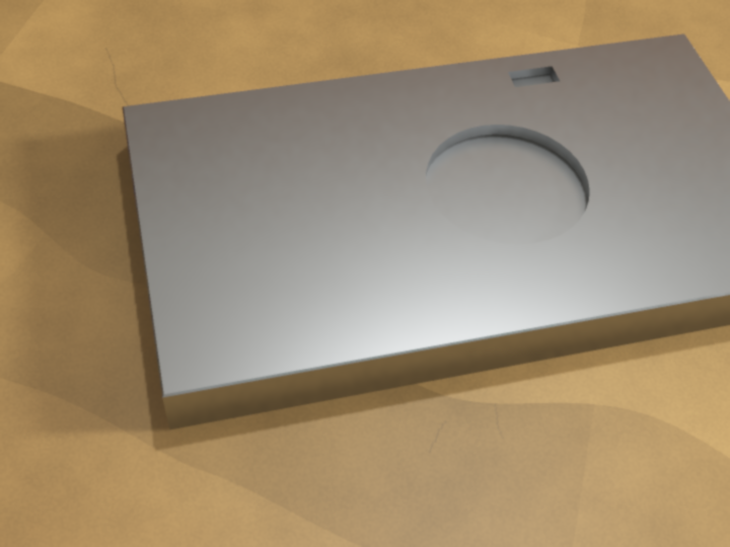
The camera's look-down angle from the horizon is 52 degrees.
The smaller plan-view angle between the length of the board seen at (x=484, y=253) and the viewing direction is 73 degrees.
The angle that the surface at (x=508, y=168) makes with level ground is 0 degrees.
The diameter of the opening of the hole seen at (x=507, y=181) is 0.049m.
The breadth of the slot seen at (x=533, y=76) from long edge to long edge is 0.008m.
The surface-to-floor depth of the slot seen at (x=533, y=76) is 0.003m.
